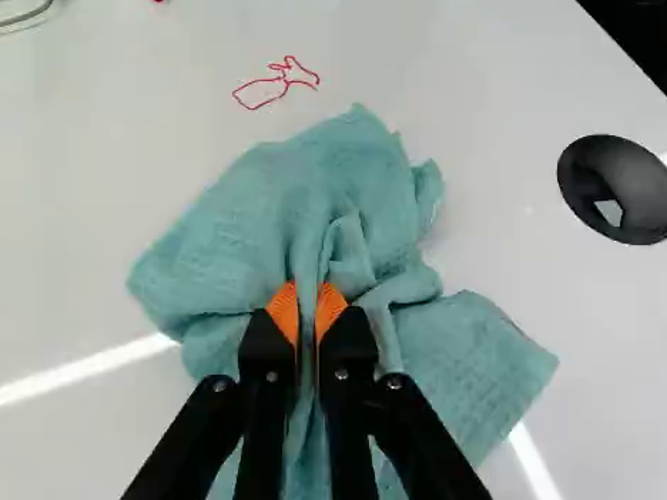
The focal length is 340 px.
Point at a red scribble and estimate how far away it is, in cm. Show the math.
Location: (258, 91)
Opposite edges: (233, 94), (310, 70)
Size in the image = √((310 - 233)² + (94 - 70)²) = 81 px
Actual size ≈ 6.8 cm
Depth = focal length · actual size / size in the image = 340 · 6.8 / 81 = 28.5 cm
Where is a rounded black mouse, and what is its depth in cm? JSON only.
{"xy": [616, 184], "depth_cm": 24.3}
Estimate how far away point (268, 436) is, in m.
0.10
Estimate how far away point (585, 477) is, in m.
0.18
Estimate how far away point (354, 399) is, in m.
0.12
